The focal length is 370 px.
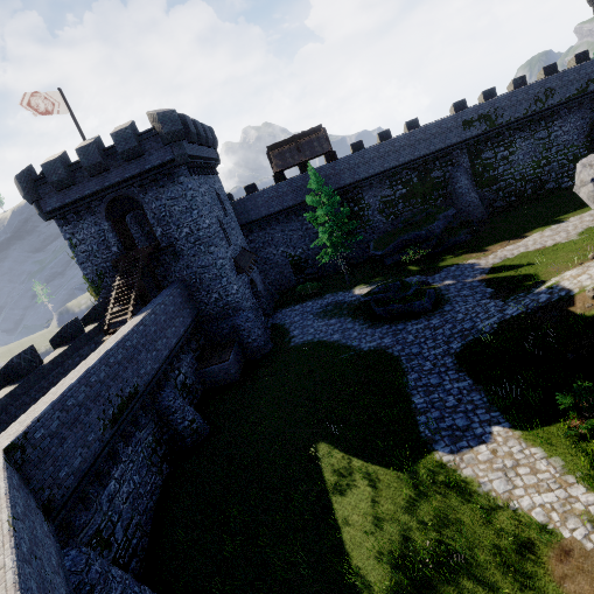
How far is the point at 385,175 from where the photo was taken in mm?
36775

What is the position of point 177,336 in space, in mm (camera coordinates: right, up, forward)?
(-7124, -2252, 22039)

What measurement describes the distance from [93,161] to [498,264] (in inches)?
1077

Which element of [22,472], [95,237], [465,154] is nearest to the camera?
[22,472]

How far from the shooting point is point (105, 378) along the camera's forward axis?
14831 mm

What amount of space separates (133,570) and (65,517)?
4263 mm

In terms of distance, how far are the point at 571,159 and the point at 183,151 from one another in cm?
3623

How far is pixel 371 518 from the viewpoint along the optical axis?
12.7m

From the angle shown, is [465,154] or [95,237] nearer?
[95,237]

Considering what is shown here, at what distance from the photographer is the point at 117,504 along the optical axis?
1420 centimetres

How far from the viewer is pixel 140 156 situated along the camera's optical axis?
22532 mm

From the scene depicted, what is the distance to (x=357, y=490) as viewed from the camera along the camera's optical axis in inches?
540

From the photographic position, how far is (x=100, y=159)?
72.5 feet

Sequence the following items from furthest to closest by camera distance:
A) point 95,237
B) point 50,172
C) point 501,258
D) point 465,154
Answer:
point 465,154
point 501,258
point 95,237
point 50,172

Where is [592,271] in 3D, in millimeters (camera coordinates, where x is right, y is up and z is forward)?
(12194, 1161, 16104)

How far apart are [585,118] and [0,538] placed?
4768 cm

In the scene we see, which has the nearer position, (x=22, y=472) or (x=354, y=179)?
(x=22, y=472)

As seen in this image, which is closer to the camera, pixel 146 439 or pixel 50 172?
pixel 146 439

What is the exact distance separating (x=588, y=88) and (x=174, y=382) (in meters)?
42.7

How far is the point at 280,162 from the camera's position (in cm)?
3655

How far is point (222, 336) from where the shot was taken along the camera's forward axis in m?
26.5

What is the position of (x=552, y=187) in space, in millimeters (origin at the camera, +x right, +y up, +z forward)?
(24878, 10929, 37166)

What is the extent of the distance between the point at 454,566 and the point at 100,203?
25642 millimetres
